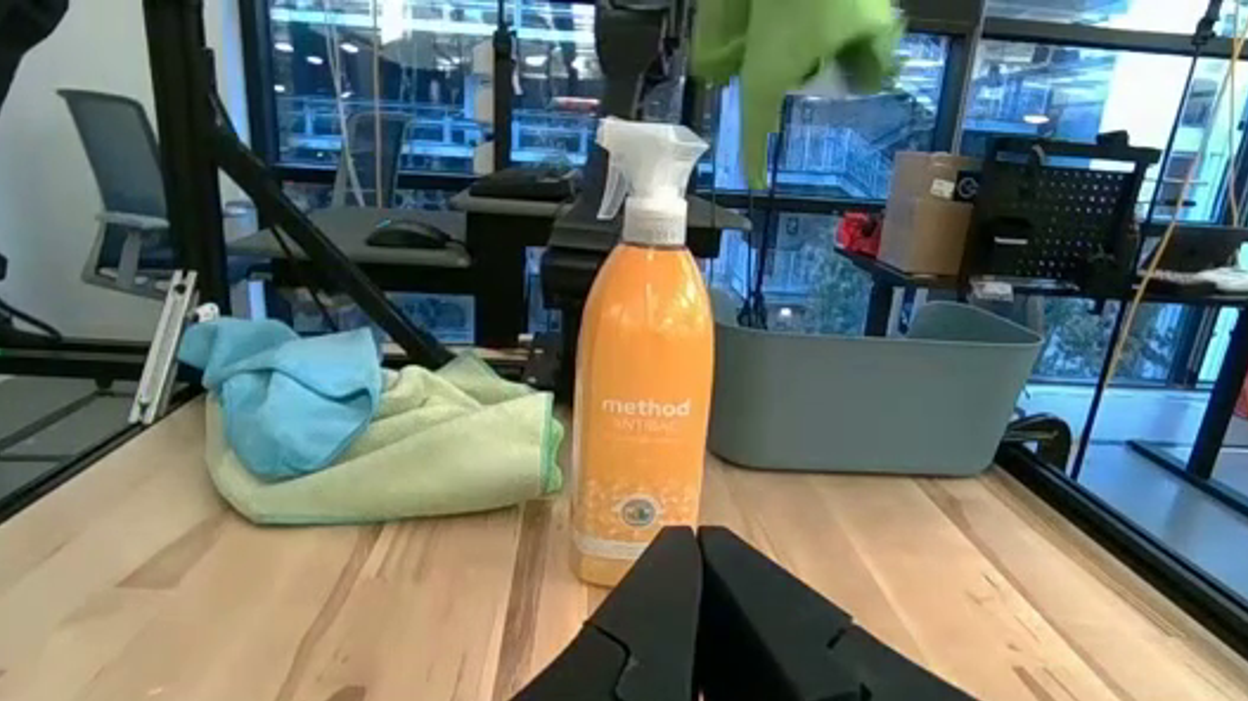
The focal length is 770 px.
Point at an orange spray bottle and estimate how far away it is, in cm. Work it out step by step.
Pixel: (645, 368)
Edges: (579, 350), (712, 355)
Size in pixels = √((712 − 579)² + (355 − 350)²) = 133 px
True size ≈ 7.1 cm
Depth = focal length × true size ÷ size in pixels = 770 × 7.1 ÷ 133 = 41.1 cm
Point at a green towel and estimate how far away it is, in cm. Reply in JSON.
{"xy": [455, 451], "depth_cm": 52.5}
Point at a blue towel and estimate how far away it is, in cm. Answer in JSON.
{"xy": [292, 382], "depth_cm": 57.2}
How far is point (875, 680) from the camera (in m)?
0.063
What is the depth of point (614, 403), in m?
0.410
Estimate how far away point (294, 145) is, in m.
3.605
